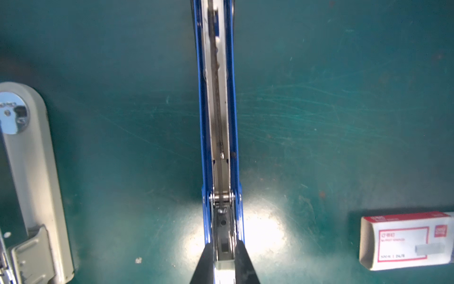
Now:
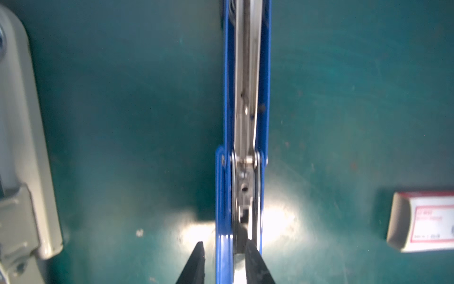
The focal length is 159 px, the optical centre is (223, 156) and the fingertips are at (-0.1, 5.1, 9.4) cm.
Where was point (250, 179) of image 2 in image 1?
[227, 215]
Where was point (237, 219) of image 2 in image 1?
[219, 248]
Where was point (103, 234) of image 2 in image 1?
[107, 263]
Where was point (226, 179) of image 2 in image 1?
[207, 216]
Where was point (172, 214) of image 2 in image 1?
[166, 243]
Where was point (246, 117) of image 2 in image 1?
[222, 161]
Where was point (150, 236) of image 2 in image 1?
[147, 263]
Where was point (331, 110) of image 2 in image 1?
[298, 149]
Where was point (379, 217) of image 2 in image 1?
[350, 238]
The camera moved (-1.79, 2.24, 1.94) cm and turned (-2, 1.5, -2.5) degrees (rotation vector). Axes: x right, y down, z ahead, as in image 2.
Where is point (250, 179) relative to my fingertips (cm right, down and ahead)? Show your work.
In image 1: (227, 215)
Lens distortion: small, but non-square pixels can throw off triangulation
Estimated depth ~ 9.4 cm
Right of the camera = (x - centre x) * depth / focal length = (250 - 223) * 9.4 / 159 = 1.6 cm
Down from the camera = (y - centre y) * depth / focal length = (179 - 156) * 9.4 / 159 = 1.4 cm
Offset = (right, down, depth) - fingertips = (1.6, 1.4, 9.4) - (-0.1, 5.1, 9.4) = (1.7, -3.7, 0.0) cm
Would the fingertips close on that exact spot? no
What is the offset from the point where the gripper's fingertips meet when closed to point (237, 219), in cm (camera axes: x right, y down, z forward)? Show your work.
In image 1: (219, 248)
Lens distortion: small
Corrected for the turn = (219, 248) rotated by (2, -1.5, 2.5) degrees = (211, 241)
Disparity in x = 211 - 237 = -26 px
Pixels from centre = 211 - 223 = -12 px
Depth = (focal length * move right - pixels from centre * move ahead) / disparity = (159 * (-1.79) - (-12) * 1.94) / (-26) = (-284.61 - (-23.28)) / (-26) = -261.33 / (-26) = 10.1 cm
Right of the camera ~ 0.9 cm
Down from the camera ~ 3.7 cm
Offset = (right, down, depth) - fingertips = (0.9, 3.7, 10.1) - (-0.1, 5.1, 9.4) = (1.0, -1.4, 0.7) cm
Would the fingertips close on that exact spot? maybe
